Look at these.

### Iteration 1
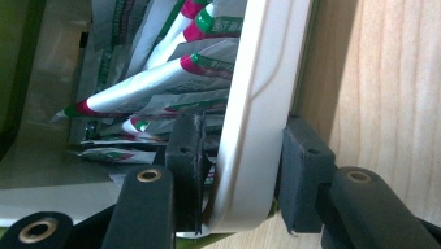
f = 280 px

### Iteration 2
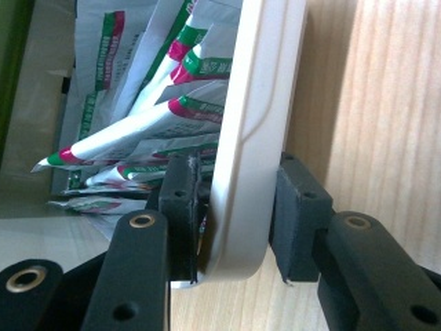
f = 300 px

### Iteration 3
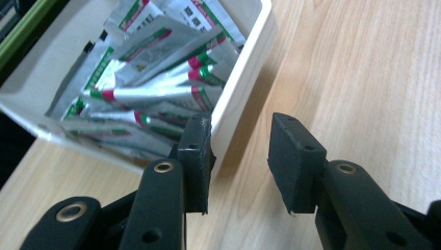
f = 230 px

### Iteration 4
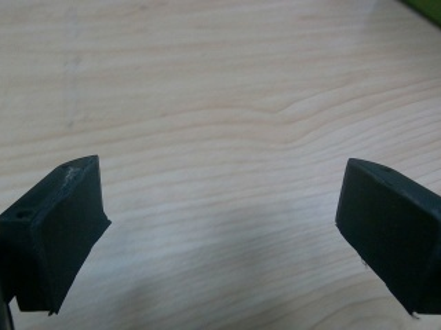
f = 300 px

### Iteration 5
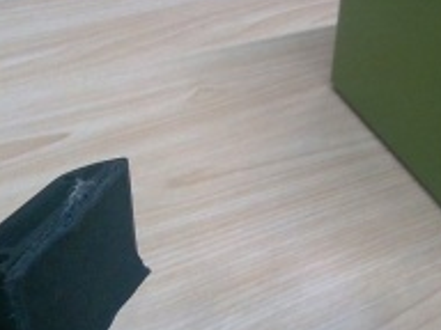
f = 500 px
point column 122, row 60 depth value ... 12 inches
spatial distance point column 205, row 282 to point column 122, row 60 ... 6 inches
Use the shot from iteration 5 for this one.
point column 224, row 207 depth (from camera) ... 9 inches
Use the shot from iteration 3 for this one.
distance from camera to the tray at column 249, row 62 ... 5 inches
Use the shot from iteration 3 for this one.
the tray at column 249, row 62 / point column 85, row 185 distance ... 10 inches
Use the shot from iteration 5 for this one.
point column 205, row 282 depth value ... 8 inches
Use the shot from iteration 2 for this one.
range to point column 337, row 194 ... 5 inches
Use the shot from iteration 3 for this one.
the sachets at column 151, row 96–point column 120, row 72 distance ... 3 inches
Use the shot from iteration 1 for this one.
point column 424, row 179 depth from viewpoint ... 4 inches
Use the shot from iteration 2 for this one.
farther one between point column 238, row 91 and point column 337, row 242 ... point column 238, row 91
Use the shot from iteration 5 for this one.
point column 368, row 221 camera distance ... 8 inches
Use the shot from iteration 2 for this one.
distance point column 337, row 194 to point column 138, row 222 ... 3 inches
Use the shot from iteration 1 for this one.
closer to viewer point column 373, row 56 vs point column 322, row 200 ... point column 322, row 200
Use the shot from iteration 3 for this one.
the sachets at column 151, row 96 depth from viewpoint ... 5 inches
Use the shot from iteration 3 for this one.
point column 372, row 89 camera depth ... 5 inches
